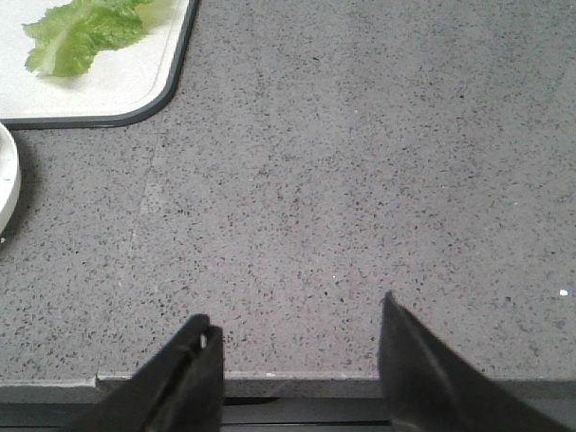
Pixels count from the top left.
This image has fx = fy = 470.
Across and up/down, how far is the lettuce at (x=79, y=32) from where the TCP is pointing? Answer in a sentence. -> To face the lettuce at (x=79, y=32) head-on, the hand should translate 7.5 inches to the left and 3.0 inches up.
if the hand moves 21 inches straight ahead, does it still fall short of the lettuce at (x=79, y=32) -> nope
